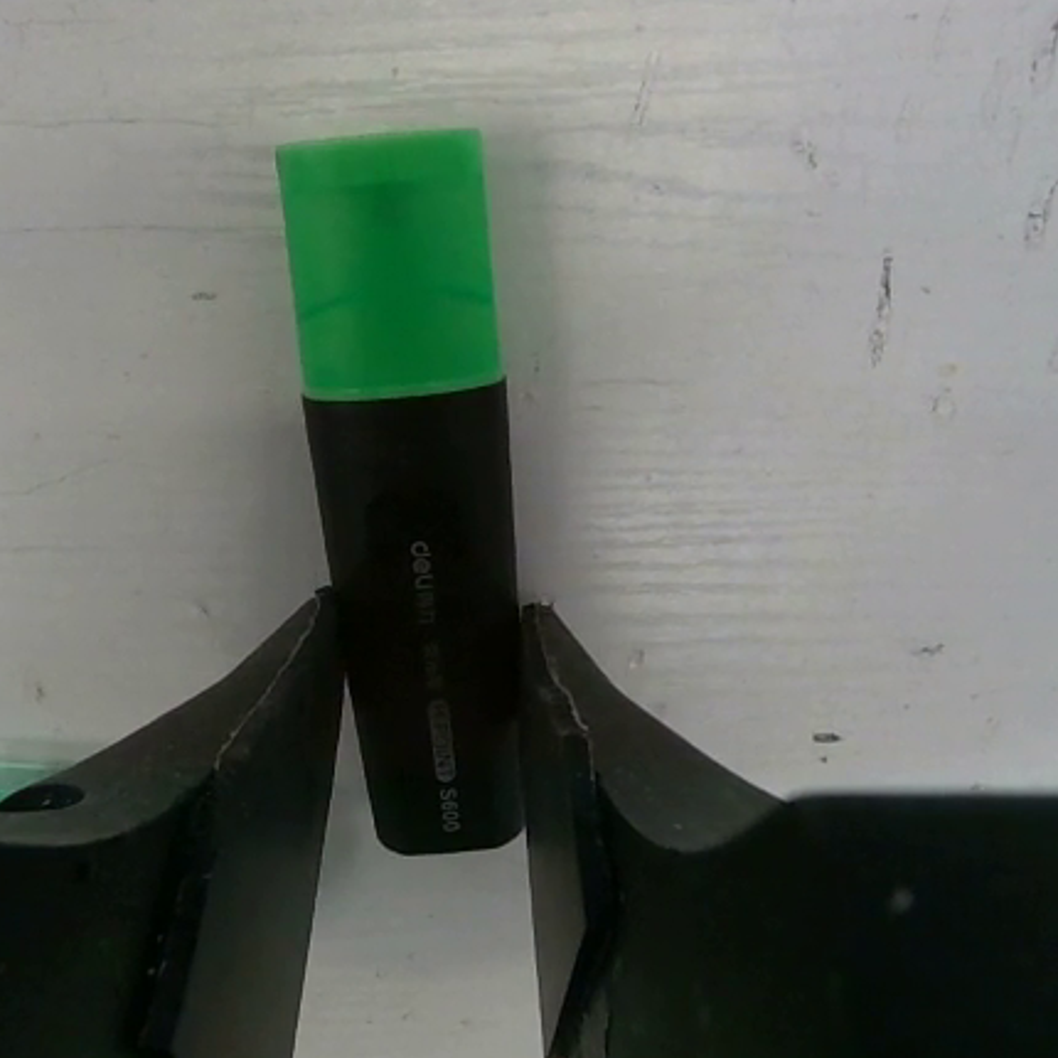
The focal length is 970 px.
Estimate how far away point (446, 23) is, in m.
0.126
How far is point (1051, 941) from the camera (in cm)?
3.1
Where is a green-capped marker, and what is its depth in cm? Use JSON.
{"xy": [387, 210], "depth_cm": 11.6}
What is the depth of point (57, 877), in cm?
4.7
